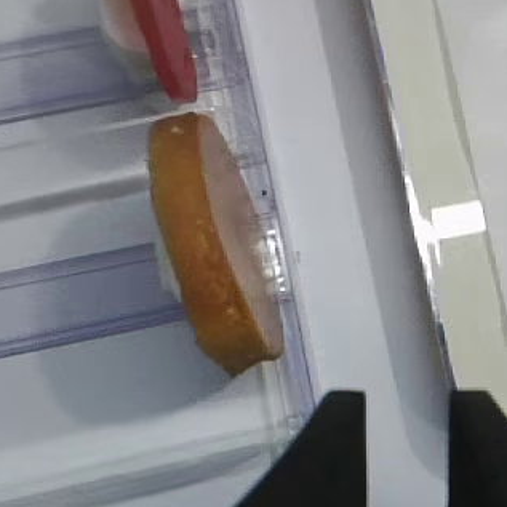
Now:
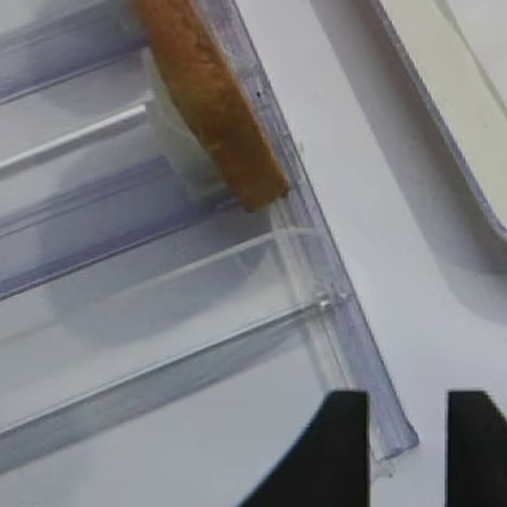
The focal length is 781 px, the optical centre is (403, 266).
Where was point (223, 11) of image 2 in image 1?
[238, 71]
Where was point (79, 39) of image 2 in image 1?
[80, 63]
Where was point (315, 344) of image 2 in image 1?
hidden
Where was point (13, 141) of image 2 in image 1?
[6, 178]
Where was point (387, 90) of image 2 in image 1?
[390, 213]
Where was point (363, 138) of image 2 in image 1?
[358, 263]
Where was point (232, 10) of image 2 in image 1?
[249, 72]
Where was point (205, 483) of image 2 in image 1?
out of view
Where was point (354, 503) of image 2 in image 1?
on the gripper
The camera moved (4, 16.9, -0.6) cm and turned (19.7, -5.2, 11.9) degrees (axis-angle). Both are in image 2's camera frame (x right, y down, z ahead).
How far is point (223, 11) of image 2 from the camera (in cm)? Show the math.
Same point in image 1: (238, 71)
Lens distortion: small
Corrected for the turn = (238, 71) rotated by (-19.7, 5.2, -11.9) degrees = (306, 372)
Disparity in y = 372 - 11 = 361 px
Pixels from centre = 372 - 266 = 106 px
Depth = (focal length * move down - pixels from centre * move ahead) / disparity = (781 * 16.9 - 106 * (-0.6)) / 361 = (13198.9 - (-63.6)) / 361 = 13262.5 / 361 = 36.7 cm
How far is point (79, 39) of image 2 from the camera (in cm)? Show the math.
Same point in image 1: (80, 63)
Lens distortion: small
Corrected for the turn = (80, 63) rotated by (-19.7, 5.2, -11.9) degrees = (159, 397)
Disparity in y = 397 - 39 = 358 px
Pixels from centre = 397 - 266 = 131 px
Depth = (focal length * move down - pixels from centre * move ahead) / disparity = (781 * 16.9 - 131 * (-0.6)) / 358 = (13198.9 - (-78.6)) / 358 = 13277.5 / 358 = 37.1 cm
